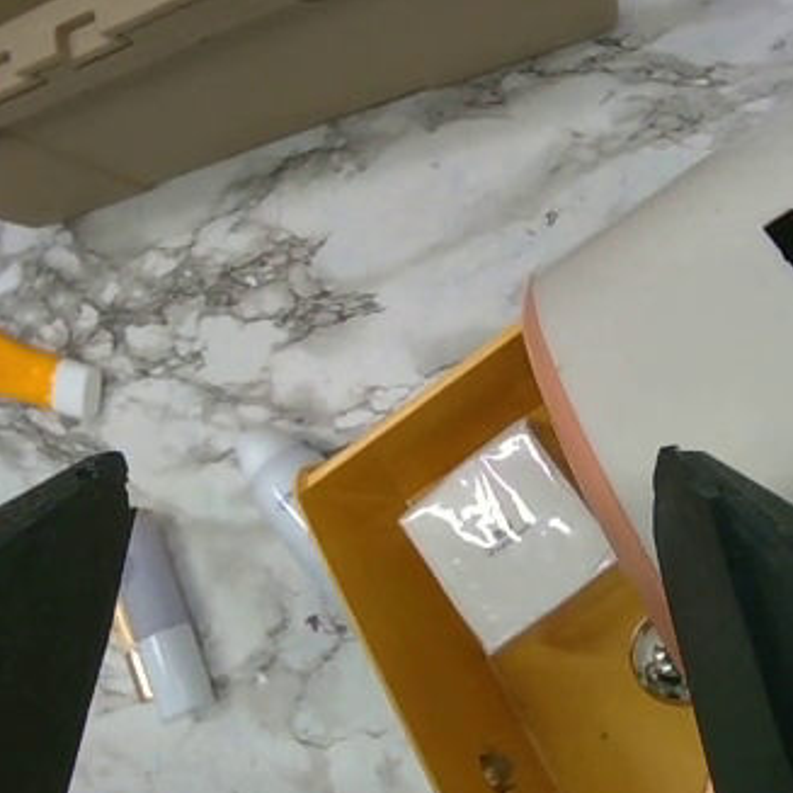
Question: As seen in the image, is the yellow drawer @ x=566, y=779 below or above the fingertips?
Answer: Below.

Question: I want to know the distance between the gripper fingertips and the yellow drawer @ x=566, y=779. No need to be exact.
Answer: 0.23 metres.

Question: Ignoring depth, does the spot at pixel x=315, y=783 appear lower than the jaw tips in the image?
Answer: Yes.

